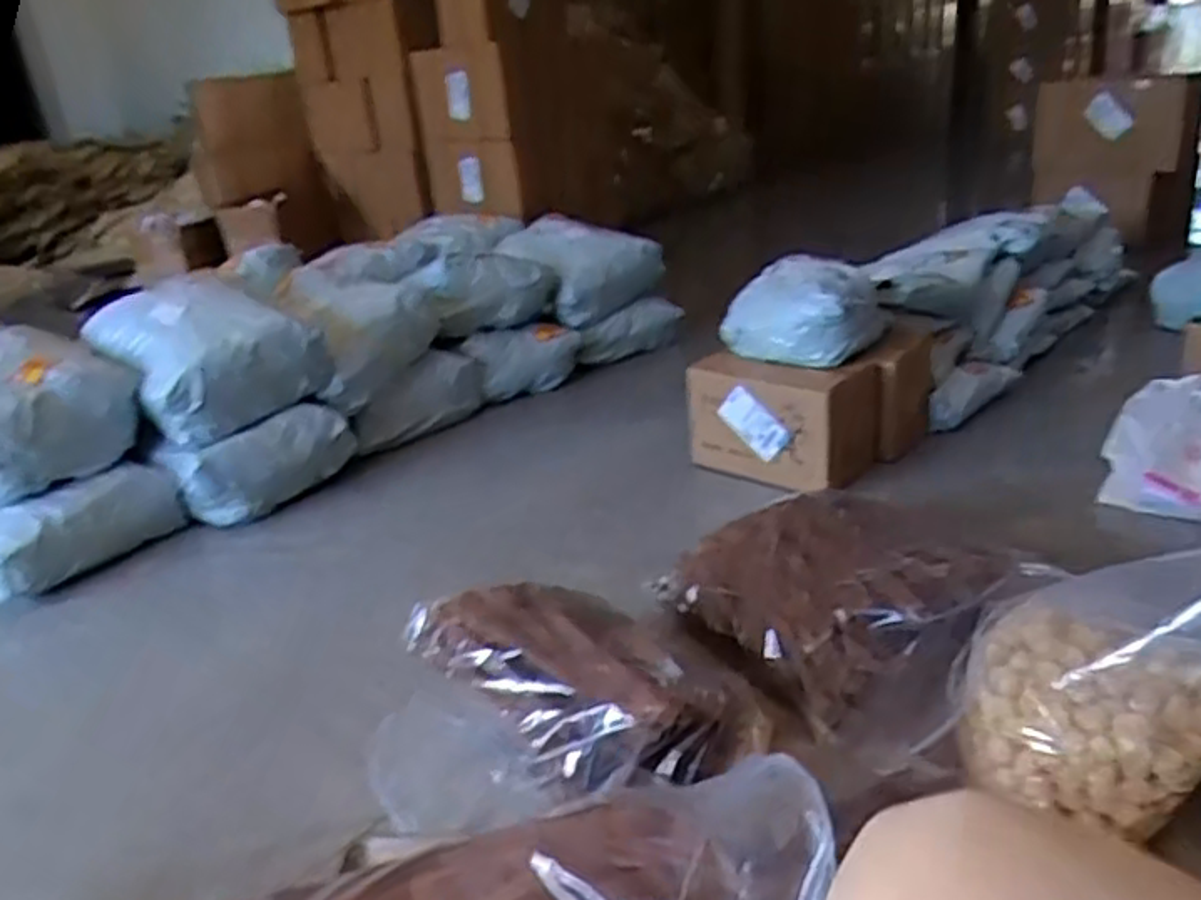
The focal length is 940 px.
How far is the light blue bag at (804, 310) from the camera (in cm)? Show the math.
Edge pixels: (720, 324), (889, 323)
True size ~ 29.8 cm
Size in pixels = sqrt((889 - 720)**2 + (324 - 323)**2) = 169 px
Depth = focal length * true size / size in pixels = 940 * 29.8 / 169 = 165.8 cm
